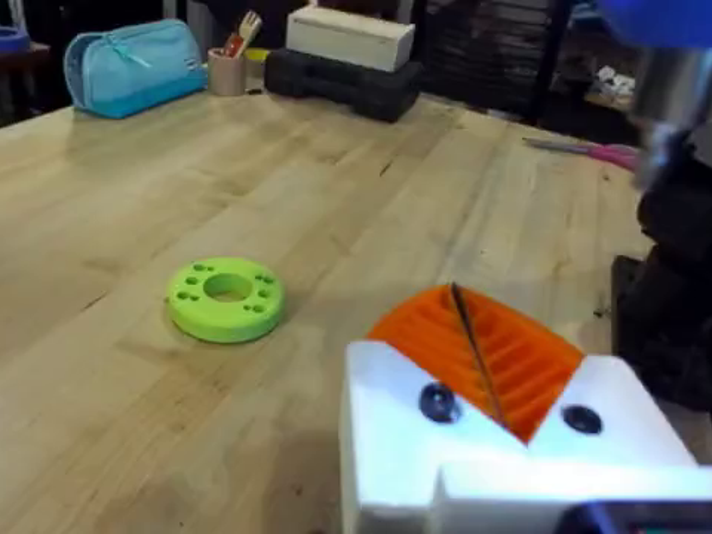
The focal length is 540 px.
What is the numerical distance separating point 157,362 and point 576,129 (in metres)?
1.28

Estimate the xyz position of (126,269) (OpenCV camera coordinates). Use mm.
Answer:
(-156, 2, 359)

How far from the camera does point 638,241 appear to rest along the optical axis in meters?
0.54

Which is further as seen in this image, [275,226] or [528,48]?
[528,48]

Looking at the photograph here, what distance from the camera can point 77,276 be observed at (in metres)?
0.34

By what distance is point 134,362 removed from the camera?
0.977 feet

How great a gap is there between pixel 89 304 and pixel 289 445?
158mm

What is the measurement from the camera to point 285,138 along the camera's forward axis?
576mm

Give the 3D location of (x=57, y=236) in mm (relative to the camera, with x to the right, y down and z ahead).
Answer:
(-213, -22, 373)

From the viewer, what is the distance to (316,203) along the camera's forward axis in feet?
1.57

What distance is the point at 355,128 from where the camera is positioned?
2.081 feet

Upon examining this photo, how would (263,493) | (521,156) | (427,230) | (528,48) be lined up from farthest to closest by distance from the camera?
1. (528,48)
2. (521,156)
3. (427,230)
4. (263,493)

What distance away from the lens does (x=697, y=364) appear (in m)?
0.37

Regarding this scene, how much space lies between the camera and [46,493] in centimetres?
22.9

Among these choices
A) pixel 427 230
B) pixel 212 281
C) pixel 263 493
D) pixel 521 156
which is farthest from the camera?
pixel 521 156

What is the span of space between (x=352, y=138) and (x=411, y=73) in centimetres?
14.7

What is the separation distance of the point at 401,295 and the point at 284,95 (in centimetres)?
38.2

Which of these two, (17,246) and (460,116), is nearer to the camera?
(17,246)

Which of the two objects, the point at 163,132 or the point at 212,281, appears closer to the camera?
the point at 212,281

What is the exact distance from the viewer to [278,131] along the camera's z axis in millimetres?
588

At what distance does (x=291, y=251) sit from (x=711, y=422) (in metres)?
0.30

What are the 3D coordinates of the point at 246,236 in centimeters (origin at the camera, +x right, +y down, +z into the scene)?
(-8.6, -2.4, 41.8)
